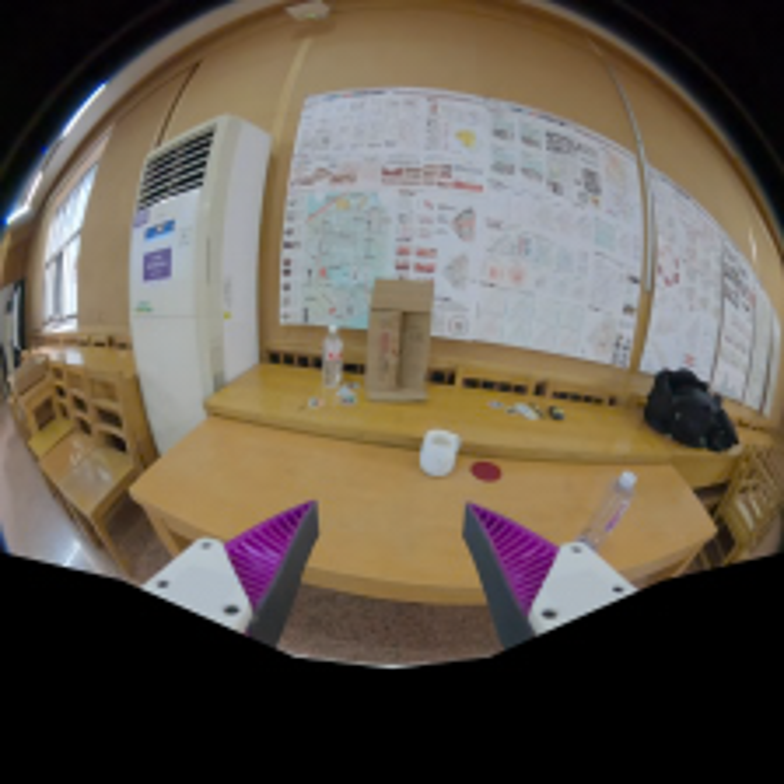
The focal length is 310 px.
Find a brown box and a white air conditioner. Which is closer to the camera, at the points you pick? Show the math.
Brown box: pixel (400, 313), depth ≈ 102.4 cm
White air conditioner: pixel (197, 225), depth ≈ 74.4 cm
Comparison: 74.4 < 102.4
Answer: white air conditioner
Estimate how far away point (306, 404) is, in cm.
98.8
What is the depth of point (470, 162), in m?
0.954
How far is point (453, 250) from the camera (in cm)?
110.4
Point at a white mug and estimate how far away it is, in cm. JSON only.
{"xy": [439, 446], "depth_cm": 73.3}
